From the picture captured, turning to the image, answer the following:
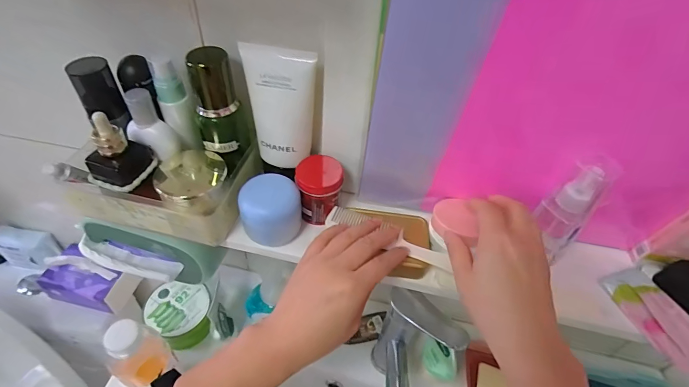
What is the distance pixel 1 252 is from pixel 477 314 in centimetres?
96.2

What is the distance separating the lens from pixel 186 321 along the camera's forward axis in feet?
1.788

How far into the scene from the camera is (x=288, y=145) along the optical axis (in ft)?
1.253

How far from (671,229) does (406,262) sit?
0.249 metres

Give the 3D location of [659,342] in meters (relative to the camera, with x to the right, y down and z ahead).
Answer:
(0.280, 0.133, 0.347)

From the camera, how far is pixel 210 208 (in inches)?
13.69

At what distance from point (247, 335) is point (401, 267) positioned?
0.152m

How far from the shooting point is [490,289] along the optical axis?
0.271m

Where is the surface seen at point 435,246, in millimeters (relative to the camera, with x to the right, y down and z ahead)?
(92, 53, 377)

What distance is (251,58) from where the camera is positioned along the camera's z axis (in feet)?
1.081

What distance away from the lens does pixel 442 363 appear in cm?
53.8

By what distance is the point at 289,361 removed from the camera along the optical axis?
0.279 m

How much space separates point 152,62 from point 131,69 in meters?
0.042

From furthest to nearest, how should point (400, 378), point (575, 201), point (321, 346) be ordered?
point (400, 378) → point (575, 201) → point (321, 346)

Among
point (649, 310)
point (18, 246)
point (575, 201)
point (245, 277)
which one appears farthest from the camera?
point (18, 246)

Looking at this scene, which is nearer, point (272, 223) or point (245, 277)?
point (272, 223)

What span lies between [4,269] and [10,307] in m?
0.122

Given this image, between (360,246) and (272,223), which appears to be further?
(272,223)

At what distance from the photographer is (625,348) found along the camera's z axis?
1.904ft

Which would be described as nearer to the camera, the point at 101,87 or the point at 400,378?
the point at 101,87

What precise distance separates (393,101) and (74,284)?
0.710 meters

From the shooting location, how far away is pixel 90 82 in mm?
333

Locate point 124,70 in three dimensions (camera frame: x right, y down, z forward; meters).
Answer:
(-0.225, -0.127, 0.351)
